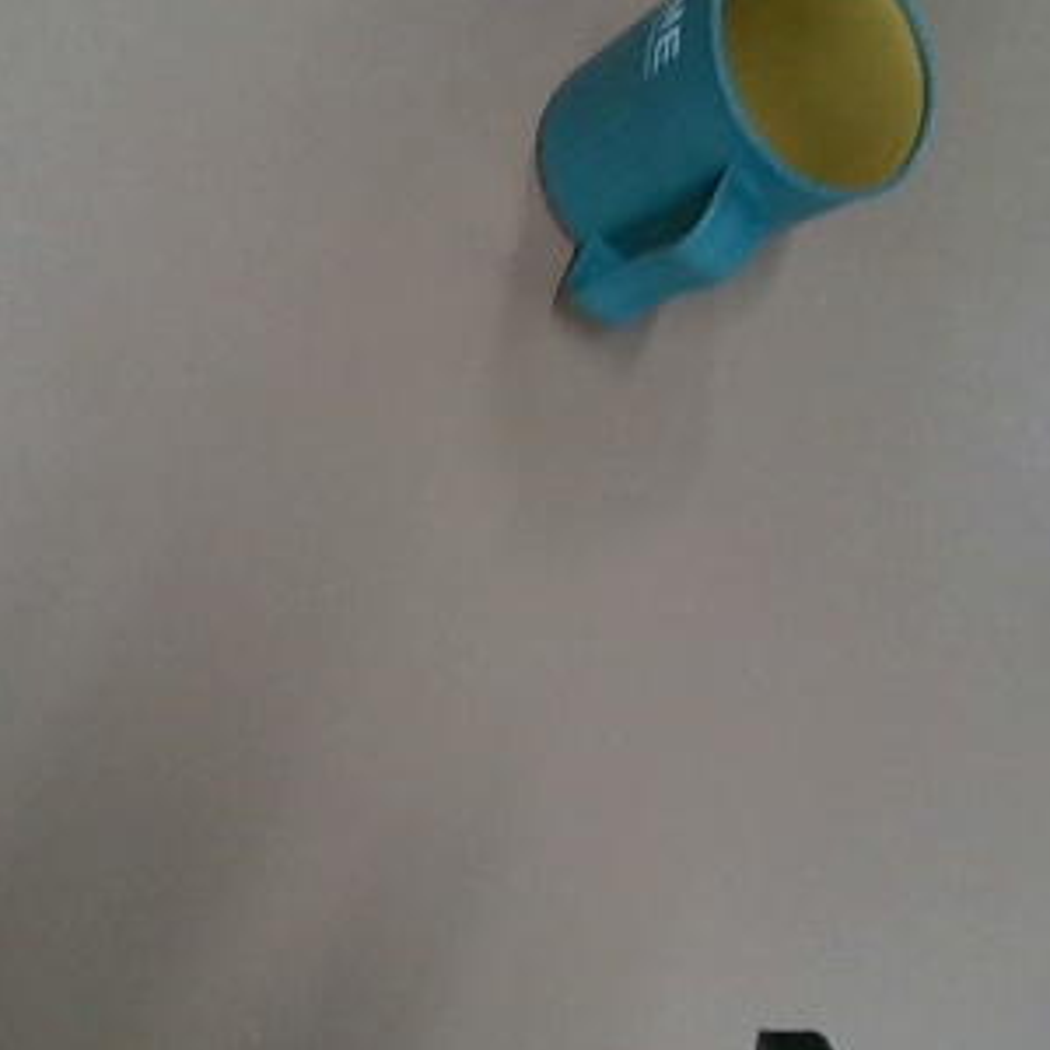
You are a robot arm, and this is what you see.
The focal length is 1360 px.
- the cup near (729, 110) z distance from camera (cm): 35.4
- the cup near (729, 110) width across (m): 0.071
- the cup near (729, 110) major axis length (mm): 119
